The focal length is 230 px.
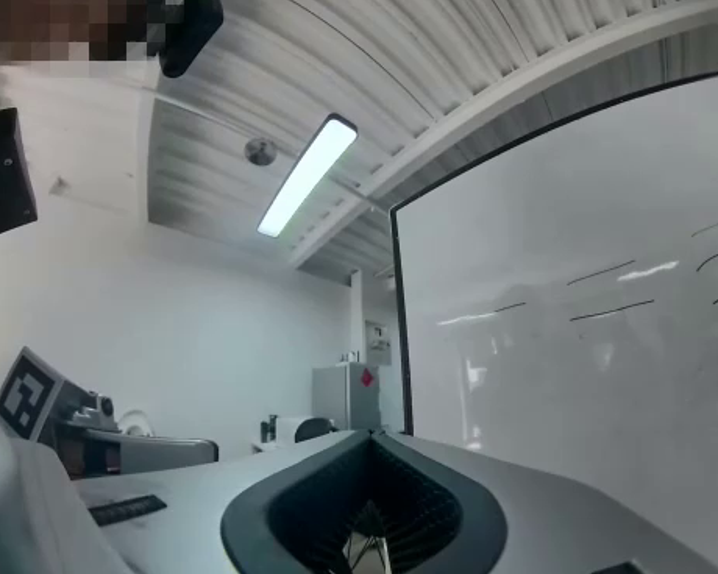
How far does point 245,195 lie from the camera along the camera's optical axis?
213.2cm

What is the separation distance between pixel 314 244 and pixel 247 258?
83.1cm

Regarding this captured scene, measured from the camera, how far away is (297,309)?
2.826 metres

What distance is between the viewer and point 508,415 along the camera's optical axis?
11.98 inches

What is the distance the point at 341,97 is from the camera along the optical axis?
141.1 cm

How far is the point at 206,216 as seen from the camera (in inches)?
90.52

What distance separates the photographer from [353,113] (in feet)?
4.974

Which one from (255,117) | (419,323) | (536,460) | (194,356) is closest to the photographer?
(536,460)

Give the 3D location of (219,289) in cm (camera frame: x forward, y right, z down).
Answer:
(231.7, -147.5, 0.4)

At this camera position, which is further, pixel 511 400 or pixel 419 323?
pixel 419 323

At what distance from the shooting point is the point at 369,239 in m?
2.893

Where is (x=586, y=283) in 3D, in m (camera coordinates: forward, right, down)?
(0.280, 0.355, -0.015)

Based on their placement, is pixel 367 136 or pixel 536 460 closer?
pixel 536 460

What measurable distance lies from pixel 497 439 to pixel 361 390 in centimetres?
214.7

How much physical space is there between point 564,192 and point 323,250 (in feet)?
9.483

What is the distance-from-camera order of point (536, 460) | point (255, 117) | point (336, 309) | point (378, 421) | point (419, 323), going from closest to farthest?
1. point (536, 460)
2. point (419, 323)
3. point (255, 117)
4. point (378, 421)
5. point (336, 309)

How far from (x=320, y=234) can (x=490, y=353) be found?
2.313 m

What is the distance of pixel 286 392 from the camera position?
2371mm

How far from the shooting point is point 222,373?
204.8cm

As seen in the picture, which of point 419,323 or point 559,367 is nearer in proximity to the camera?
point 559,367

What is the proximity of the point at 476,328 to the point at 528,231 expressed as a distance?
0.207m

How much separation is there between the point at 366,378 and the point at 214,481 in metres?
2.472

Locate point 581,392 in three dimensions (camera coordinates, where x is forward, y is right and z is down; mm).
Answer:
(238, 323, 147)
